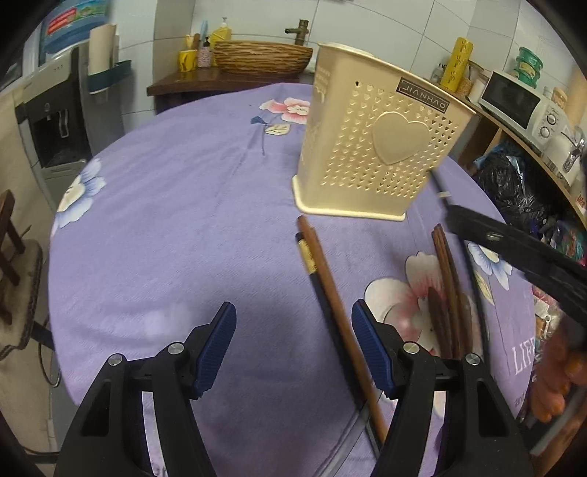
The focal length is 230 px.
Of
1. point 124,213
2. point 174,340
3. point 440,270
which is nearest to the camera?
point 174,340

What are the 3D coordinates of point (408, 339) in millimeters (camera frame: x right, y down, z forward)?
(94, 77, 157)

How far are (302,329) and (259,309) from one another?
0.107 feet

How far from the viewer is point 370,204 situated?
0.728ft

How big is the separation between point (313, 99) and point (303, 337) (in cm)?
19.3

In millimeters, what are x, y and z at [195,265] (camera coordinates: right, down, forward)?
(-76, 15, 162)

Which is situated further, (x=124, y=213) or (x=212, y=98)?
(x=212, y=98)

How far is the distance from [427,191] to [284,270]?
279 millimetres

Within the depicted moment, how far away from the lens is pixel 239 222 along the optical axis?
19.7 cm

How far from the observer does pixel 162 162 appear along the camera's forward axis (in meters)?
0.231

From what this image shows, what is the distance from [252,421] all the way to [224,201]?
0.187m

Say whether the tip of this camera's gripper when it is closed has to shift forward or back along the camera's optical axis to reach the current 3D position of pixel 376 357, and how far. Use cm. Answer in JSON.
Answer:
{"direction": "back", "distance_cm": 5.5}

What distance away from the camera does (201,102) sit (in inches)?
14.47

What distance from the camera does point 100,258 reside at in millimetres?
143

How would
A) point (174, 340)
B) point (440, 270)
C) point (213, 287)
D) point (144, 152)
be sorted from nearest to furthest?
1. point (174, 340)
2. point (213, 287)
3. point (440, 270)
4. point (144, 152)

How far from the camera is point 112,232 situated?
0.530 ft

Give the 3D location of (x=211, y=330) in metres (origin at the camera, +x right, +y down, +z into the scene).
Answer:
(-0.036, 0.037, 0.089)

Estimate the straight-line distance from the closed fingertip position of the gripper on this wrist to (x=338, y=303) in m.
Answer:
0.042

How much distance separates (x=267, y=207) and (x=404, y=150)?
0.138m

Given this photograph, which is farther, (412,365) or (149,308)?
(149,308)

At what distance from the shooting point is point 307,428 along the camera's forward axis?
0.351ft

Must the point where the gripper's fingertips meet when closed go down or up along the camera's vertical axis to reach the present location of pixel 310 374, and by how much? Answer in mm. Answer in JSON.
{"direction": "down", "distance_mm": 49}

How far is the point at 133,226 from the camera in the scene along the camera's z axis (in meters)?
0.170

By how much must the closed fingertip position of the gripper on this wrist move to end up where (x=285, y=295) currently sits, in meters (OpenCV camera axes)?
(-0.006, 0.001, 0.033)

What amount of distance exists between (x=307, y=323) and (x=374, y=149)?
0.146 meters

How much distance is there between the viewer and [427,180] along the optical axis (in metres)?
0.196
